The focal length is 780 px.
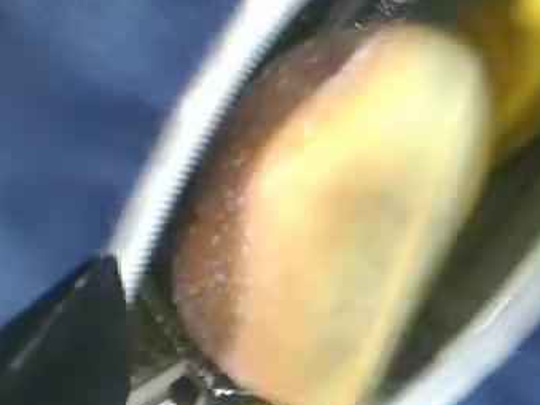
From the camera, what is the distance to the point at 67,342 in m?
0.101

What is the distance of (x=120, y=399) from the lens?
4.75 inches

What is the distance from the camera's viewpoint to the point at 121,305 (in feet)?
0.390

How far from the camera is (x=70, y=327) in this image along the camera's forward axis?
0.102 metres

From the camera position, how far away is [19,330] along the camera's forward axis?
9.8 centimetres

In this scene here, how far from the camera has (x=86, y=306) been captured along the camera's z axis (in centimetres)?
10.6

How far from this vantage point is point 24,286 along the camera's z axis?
0.542 feet

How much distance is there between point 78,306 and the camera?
0.342 ft
